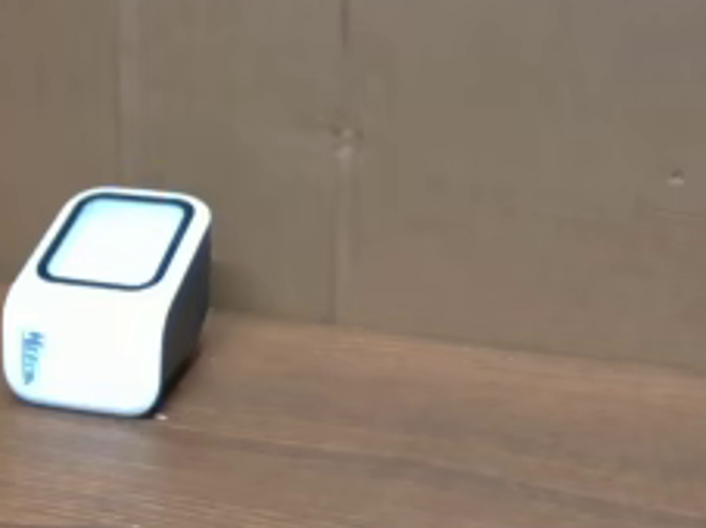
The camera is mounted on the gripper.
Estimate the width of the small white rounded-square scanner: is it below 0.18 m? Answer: Yes
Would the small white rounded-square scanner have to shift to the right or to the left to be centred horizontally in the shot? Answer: Right
